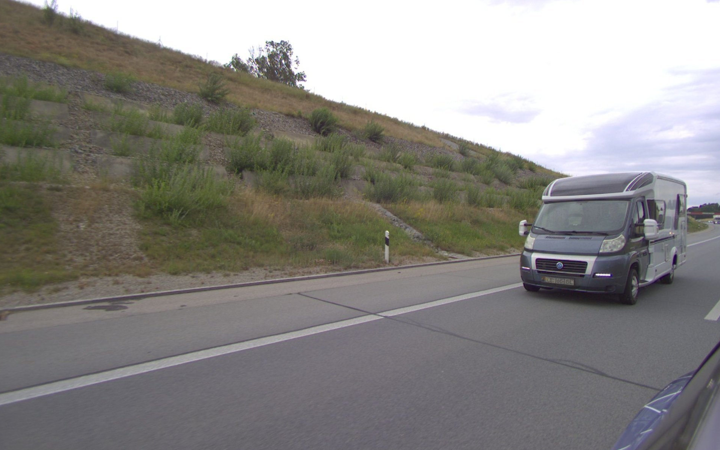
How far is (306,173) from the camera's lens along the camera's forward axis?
18.3 metres

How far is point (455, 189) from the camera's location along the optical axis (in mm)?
27850

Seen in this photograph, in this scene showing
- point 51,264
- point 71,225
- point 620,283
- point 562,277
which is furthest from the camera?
point 71,225

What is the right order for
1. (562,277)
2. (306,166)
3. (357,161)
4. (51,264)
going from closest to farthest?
(562,277)
(51,264)
(306,166)
(357,161)

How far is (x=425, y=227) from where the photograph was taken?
18113mm

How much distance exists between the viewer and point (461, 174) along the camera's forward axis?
3907cm

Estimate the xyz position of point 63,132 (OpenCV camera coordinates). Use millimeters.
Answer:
(-12424, -3725, 15488)

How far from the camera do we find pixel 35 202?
971cm

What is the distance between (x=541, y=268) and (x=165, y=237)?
31.7 feet

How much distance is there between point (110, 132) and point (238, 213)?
849 cm

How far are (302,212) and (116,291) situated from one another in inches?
330

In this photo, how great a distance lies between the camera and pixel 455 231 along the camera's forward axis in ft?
62.1

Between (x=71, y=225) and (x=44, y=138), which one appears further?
(x=44, y=138)

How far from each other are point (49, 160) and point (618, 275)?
56.6 feet

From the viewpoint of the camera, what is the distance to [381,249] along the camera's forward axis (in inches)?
560

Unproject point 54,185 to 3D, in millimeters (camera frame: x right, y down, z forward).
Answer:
(-9001, -1129, 10917)

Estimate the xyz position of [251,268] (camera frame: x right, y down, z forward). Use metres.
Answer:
(-2.97, 1.14, 10.25)

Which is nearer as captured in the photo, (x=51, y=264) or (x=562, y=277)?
(x=562, y=277)

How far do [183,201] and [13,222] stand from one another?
4.14 meters

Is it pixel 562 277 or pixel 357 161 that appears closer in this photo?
pixel 562 277

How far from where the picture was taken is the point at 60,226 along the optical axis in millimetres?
9319

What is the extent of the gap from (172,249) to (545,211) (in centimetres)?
956

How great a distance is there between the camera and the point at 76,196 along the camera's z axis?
422 inches
